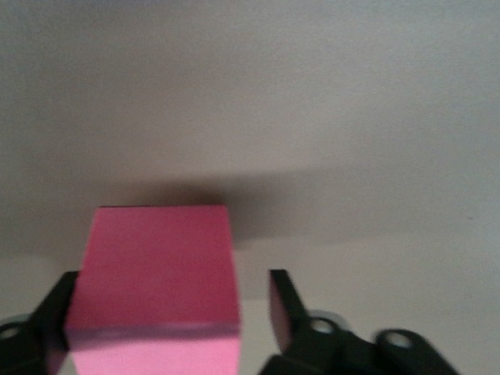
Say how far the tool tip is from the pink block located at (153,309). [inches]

Approximately 1.6 inches.

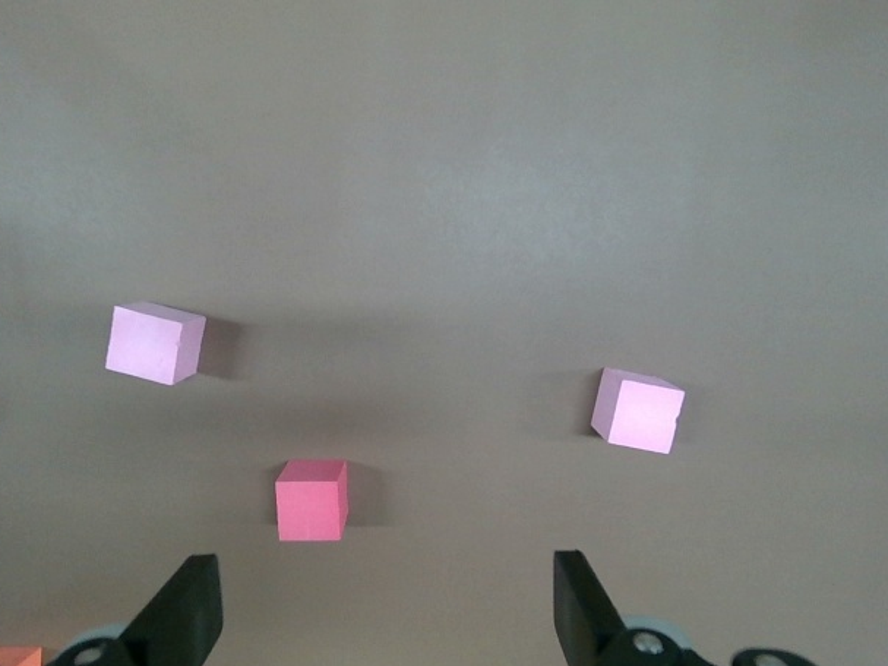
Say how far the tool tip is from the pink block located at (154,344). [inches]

Approximately 16.6 inches.

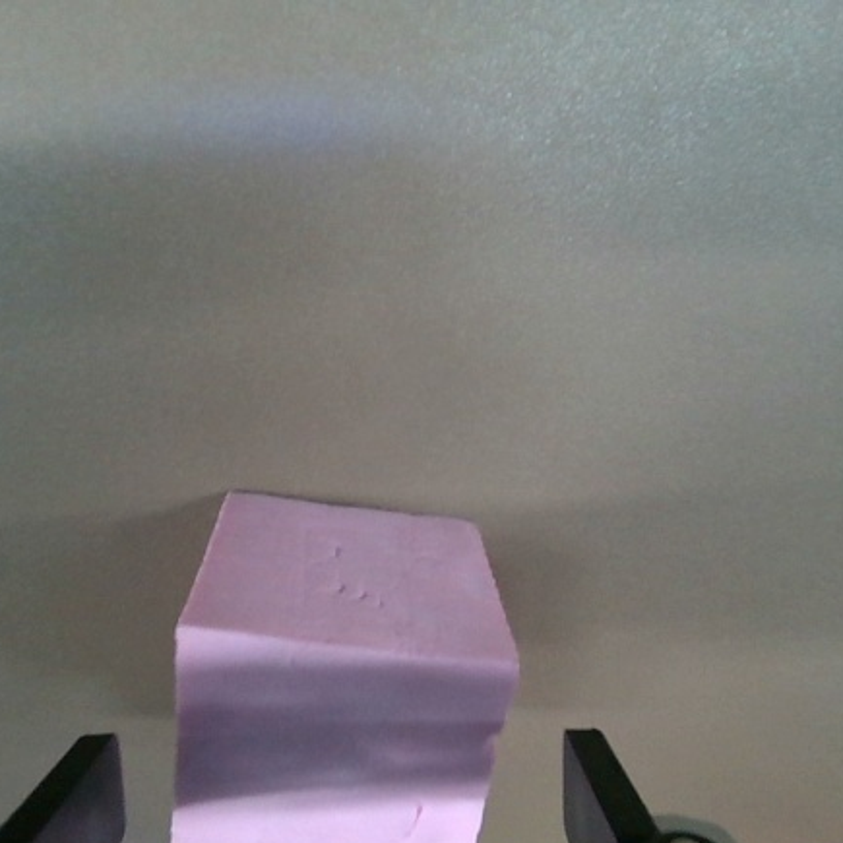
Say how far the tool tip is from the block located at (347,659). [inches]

Approximately 1.5 inches.

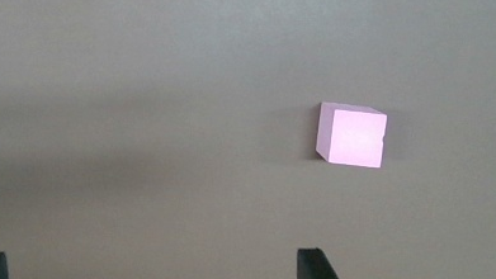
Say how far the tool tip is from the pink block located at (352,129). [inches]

Approximately 17.1 inches.

